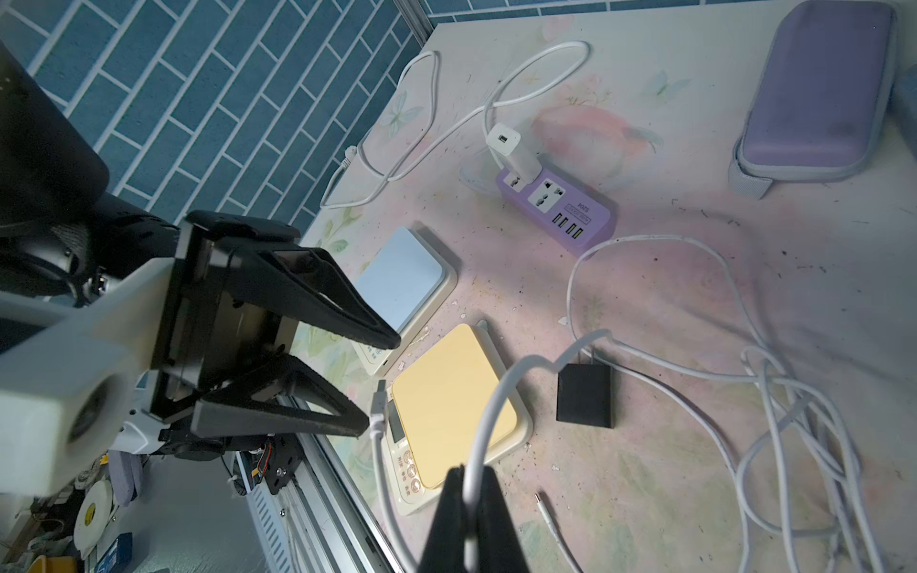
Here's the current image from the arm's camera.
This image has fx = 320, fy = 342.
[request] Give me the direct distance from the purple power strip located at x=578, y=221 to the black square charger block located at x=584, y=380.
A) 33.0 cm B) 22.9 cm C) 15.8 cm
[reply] C)
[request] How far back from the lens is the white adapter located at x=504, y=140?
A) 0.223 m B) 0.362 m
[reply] B)
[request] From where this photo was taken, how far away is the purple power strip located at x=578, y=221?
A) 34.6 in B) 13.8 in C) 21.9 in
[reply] B)
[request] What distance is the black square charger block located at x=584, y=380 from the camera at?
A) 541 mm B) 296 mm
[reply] B)
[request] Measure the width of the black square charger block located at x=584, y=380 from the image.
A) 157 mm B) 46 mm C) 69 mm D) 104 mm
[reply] B)
